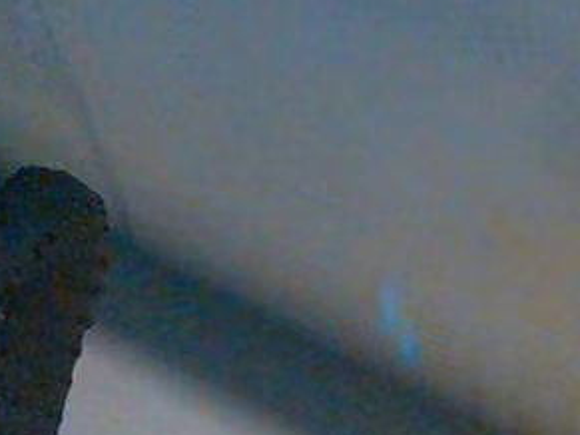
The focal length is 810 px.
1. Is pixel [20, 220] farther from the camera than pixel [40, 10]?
no
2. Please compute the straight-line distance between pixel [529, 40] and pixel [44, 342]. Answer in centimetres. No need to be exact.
25
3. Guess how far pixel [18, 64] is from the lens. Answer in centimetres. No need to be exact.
57
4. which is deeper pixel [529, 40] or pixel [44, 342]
pixel [529, 40]
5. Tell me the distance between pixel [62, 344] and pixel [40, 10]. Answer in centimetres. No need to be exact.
44
